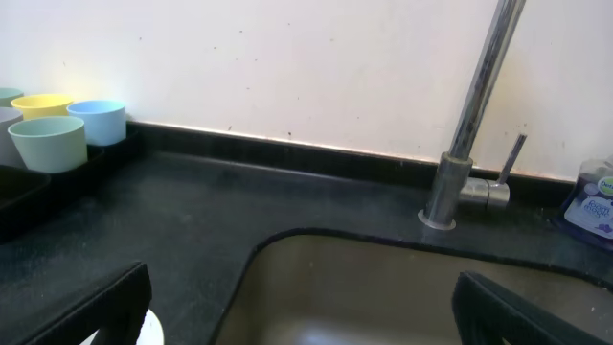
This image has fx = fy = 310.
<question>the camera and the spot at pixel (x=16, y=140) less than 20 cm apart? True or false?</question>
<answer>false</answer>
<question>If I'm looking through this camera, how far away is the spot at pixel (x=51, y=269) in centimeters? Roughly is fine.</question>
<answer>30 cm</answer>
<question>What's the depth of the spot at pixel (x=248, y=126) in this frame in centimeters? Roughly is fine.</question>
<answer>50 cm</answer>
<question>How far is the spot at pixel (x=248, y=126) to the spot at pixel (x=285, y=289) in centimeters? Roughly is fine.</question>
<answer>28 cm</answer>
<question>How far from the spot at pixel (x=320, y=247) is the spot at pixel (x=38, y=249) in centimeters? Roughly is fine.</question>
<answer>29 cm</answer>
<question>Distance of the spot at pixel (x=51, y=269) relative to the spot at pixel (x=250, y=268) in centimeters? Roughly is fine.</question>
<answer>19 cm</answer>
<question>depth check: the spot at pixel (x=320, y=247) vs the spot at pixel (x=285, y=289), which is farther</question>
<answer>the spot at pixel (x=320, y=247)</answer>
